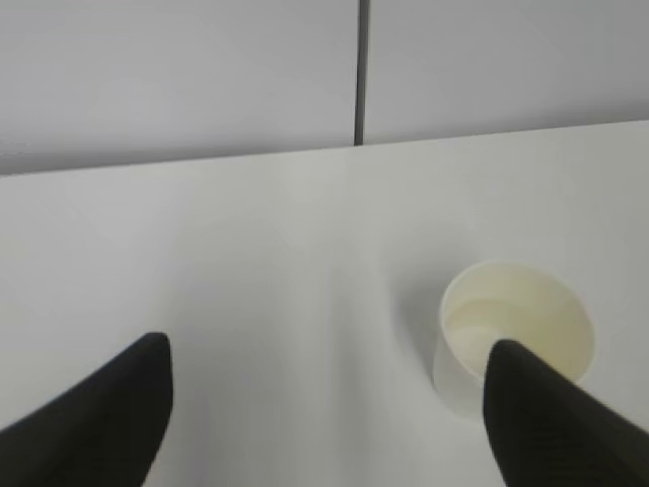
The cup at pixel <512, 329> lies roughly 8 inches from the fingertips.
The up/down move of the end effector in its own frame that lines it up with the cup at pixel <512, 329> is 4 inches down.
